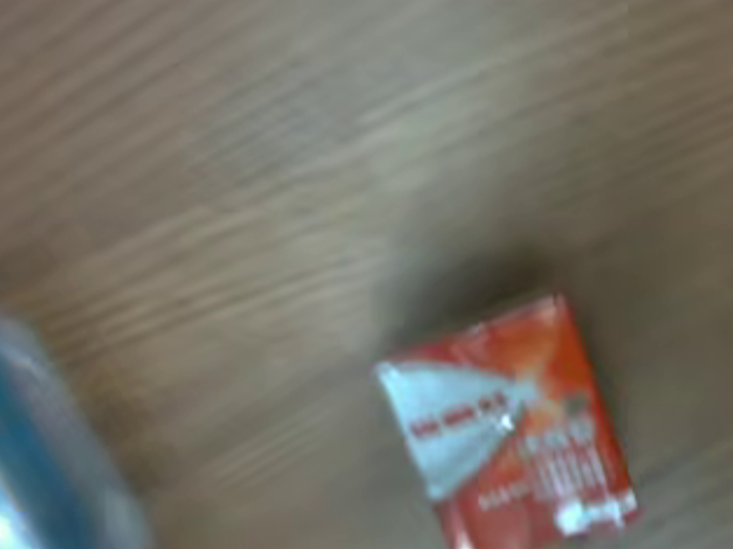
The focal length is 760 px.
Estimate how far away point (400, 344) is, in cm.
29.8
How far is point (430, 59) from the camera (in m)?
0.278
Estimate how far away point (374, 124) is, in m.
0.282
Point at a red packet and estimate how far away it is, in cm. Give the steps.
Pixel: (491, 391)
Endpoints: (469, 330), (552, 546)
Size in pixels = √((552 − 469)² + (546 − 330)²) = 231 px
True size ≈ 8.7 cm
Distance = focal length × true size ÷ size in pixels = 760 × 8.7 ÷ 231 = 28.6 cm
